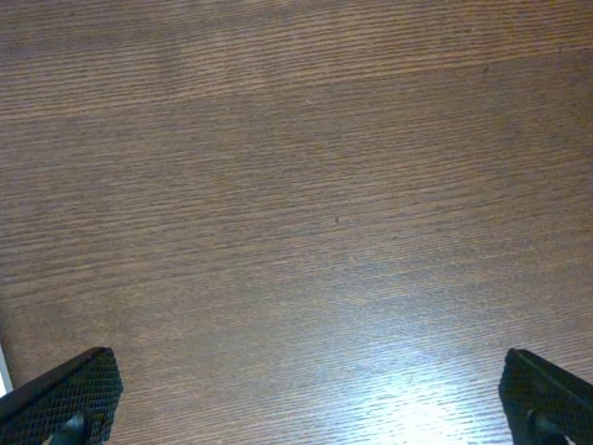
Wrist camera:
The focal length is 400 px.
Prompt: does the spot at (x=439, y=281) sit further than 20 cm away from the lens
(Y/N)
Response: Y

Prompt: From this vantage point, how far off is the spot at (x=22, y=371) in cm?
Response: around 24 cm

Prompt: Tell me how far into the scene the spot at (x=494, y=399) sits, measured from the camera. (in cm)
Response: around 27 cm

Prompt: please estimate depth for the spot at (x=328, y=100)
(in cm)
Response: around 25 cm

